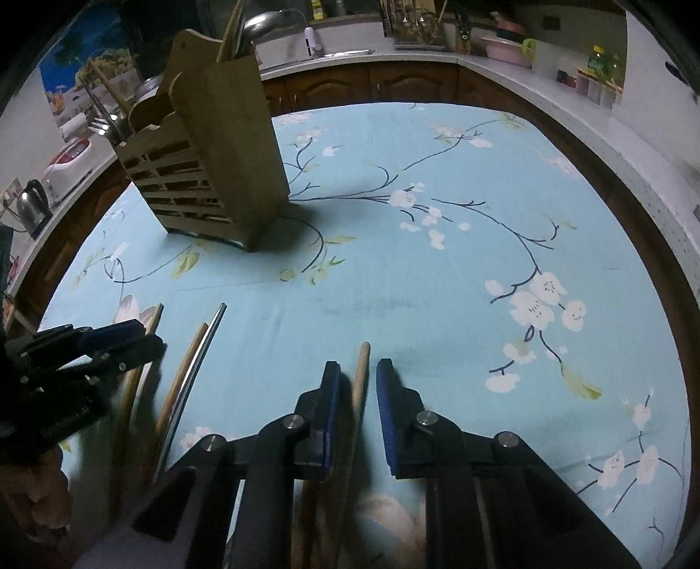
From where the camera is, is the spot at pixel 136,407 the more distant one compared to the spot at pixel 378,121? no
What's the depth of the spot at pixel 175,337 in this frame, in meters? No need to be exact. 0.15 m
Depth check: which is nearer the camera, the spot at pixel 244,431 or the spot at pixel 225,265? the spot at pixel 244,431
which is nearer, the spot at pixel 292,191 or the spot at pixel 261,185 the spot at pixel 261,185
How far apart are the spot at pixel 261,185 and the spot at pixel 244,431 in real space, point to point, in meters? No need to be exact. 0.16 m
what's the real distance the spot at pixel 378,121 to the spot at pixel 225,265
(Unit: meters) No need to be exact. 0.28 m
